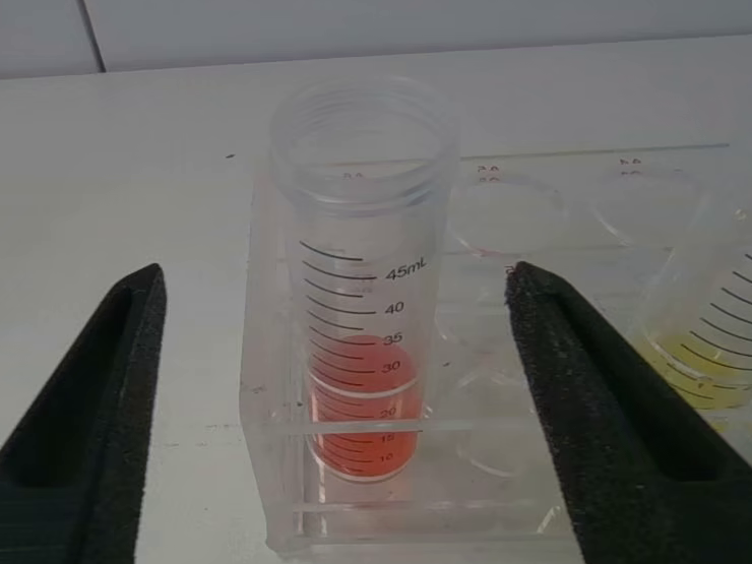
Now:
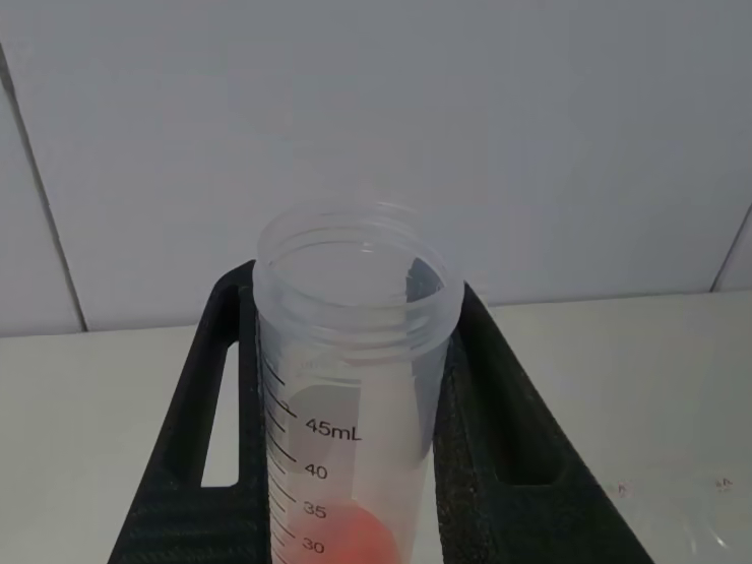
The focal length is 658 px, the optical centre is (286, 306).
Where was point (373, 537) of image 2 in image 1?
moved
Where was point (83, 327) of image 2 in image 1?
[101, 68]
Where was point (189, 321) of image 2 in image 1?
[221, 63]
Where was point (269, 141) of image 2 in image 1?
out of view
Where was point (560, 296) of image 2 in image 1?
[665, 37]
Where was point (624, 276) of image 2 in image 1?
[750, 10]
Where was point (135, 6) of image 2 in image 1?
out of view
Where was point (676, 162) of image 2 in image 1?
out of view
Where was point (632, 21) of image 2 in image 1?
out of view
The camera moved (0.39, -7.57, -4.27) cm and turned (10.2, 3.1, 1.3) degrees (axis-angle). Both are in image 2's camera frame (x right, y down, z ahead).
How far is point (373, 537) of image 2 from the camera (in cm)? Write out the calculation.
In image 1: it moved, so can't triangulate
Depth by eye ≈ 11.8 cm
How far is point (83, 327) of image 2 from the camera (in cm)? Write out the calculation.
In image 1: (101, 68)
Lens distortion: small
With the camera's turn undone = (101, 68) rotated by (-10.2, -3.1, -1.3) degrees = (67, 195)
Shift in y = 195 - 327 = -132 px
Pixels from centre = 195 - 306 = -111 px
Depth = (focal length · move down - pixels from centre · move ahead) / shift = (658 · (-7.57) - (-111) · (-4.27)) / (-132) = (-4981.06 - 473.97) / (-132) = -5455.03 / (-132) = 41.3 cm
